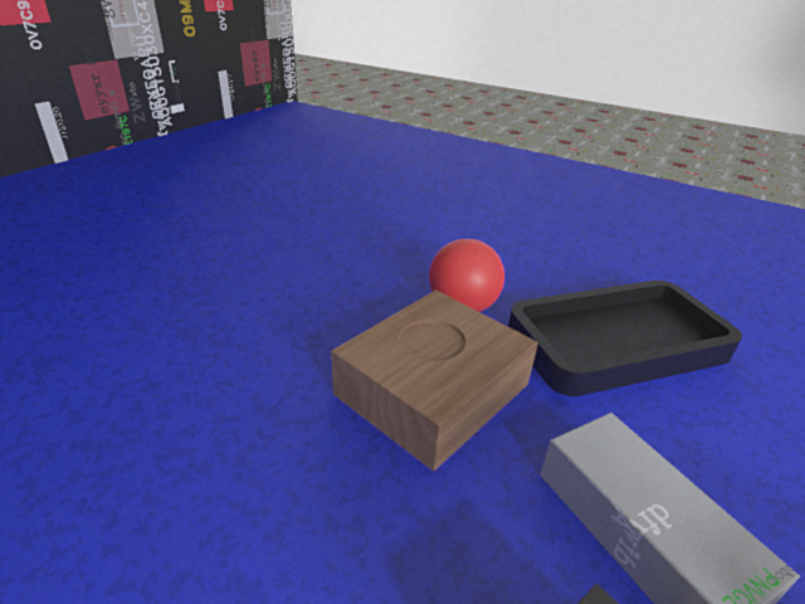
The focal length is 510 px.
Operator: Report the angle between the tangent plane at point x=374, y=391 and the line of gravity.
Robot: 0°
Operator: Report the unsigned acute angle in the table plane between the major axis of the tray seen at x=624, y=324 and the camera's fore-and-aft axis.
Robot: 71°
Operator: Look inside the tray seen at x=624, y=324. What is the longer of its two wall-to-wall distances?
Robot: 13cm
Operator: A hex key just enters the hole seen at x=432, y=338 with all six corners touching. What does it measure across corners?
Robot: 4cm
